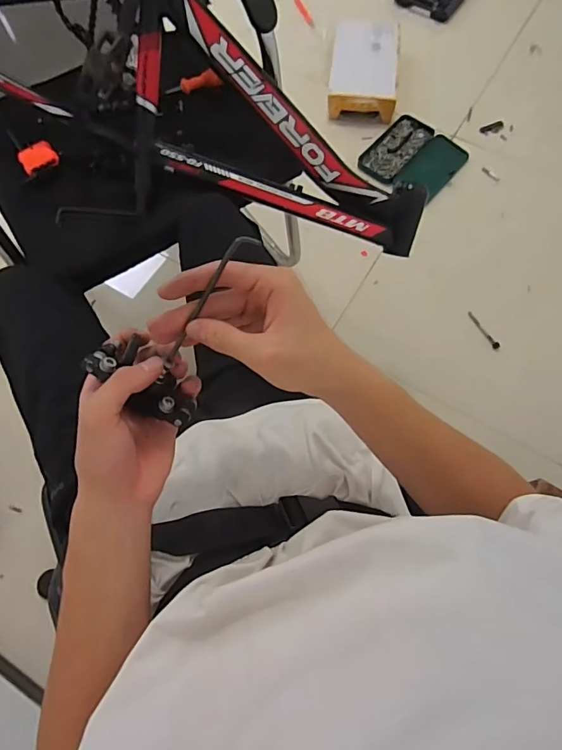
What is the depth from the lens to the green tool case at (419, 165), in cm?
136.9
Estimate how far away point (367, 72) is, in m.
1.386
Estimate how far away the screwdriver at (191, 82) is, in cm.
83.1
